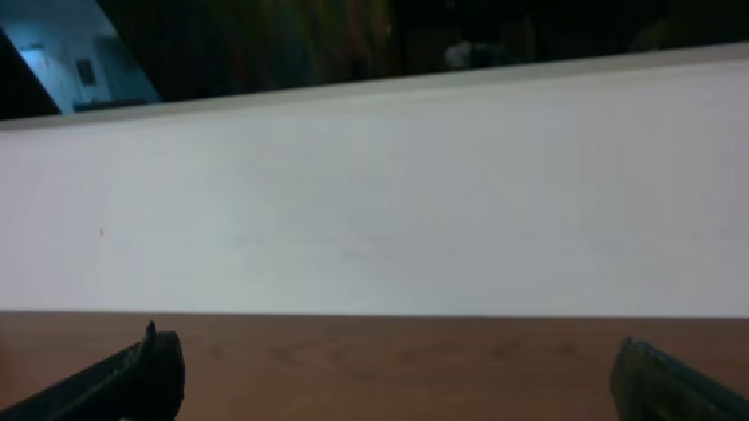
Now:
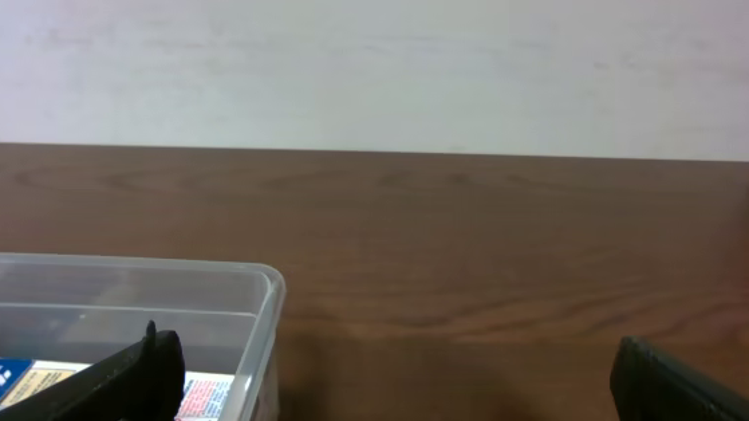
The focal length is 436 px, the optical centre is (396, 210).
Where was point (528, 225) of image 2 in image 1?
hidden
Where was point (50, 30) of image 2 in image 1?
[240, 239]
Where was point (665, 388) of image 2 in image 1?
on the gripper
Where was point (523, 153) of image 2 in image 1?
[629, 315]
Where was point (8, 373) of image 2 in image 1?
out of view
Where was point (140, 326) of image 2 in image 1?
out of view
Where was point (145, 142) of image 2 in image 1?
[299, 314]
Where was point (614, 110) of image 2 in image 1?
[719, 274]
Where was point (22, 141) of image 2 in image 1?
[212, 314]
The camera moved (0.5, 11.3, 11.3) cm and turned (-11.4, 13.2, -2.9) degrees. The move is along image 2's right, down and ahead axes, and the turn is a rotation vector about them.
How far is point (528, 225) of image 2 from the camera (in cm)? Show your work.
Same point in image 1: hidden, so can't triangulate
Depth ≈ 46.5 cm
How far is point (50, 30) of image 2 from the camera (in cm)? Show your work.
Same point in image 1: (240, 239)
Lens distortion: small
Corrected for the turn = (240, 239) rotated by (11.4, -13.2, 2.9) degrees = (113, 138)
Shift in y = 138 − 30 = 108 px
Pixels from centre = 138 − 210 = -72 px
Depth = (focal length × move down − pixels from centre × move ahead) / shift = (436 × 11.3 − (-72) × 11.3) / 108 = (4926.8 − (-813.6)) / 108 = 5740.4 / 108 = 53.2 cm
